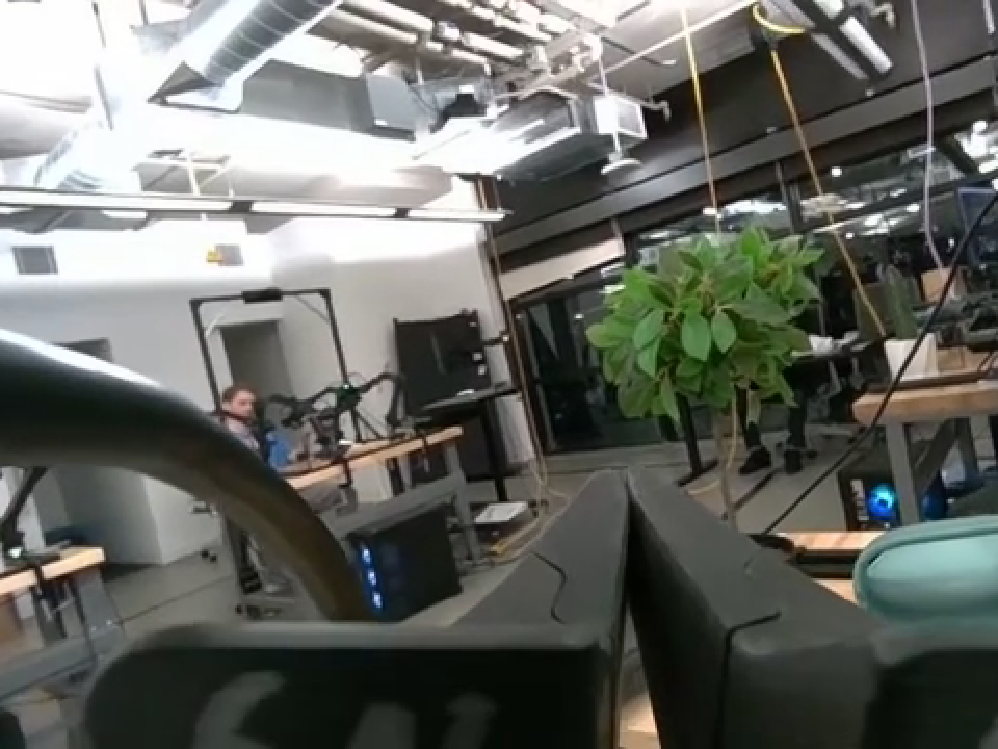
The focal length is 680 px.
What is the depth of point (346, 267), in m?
5.119
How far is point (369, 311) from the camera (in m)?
5.149
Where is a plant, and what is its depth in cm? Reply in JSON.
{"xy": [697, 340], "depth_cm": 57.2}
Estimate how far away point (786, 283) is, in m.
0.614
